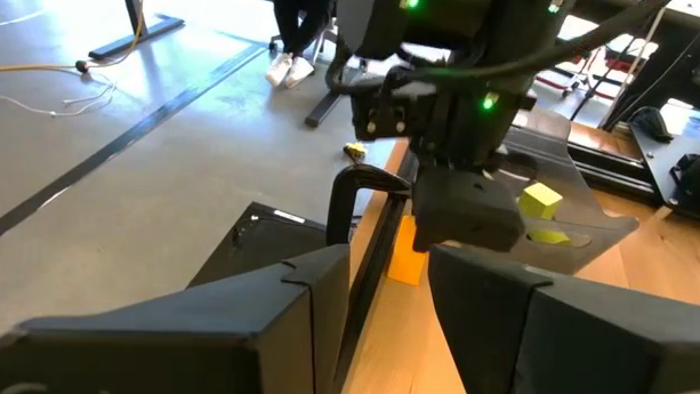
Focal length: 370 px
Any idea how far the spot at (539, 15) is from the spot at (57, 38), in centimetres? 295.1 centimetres
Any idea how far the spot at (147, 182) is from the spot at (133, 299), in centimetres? 56.3 centimetres
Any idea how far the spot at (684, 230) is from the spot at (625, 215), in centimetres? 7.2 centimetres
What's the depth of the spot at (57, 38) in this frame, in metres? 2.286 metres
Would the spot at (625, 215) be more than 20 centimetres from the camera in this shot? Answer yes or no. yes
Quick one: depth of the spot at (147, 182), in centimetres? 153.0 centimetres
